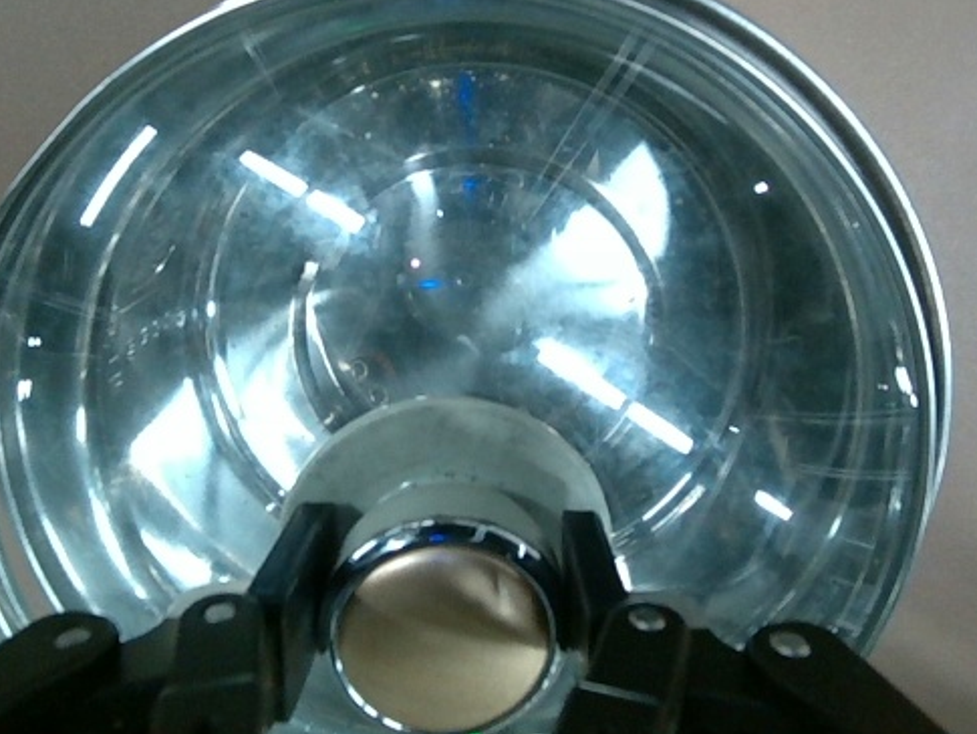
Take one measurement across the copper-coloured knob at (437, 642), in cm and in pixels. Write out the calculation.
Real size ≈ 3.6 cm
Endpoints: (346, 685), (536, 596)
Apparent size = √((536 − 346)² + (685 − 596)²) = 210 px
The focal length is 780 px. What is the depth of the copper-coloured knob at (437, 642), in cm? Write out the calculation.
Depth = focal length × real size / apparent size = 780 × 3.6 / 210 = 13.4 cm
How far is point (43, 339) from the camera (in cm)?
18.3
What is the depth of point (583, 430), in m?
0.220
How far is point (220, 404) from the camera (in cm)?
21.4
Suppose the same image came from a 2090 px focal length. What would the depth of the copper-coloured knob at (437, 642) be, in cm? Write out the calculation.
Depth = focal length × real size / apparent size = 2090 × 3.6 / 210 = 35.8 cm
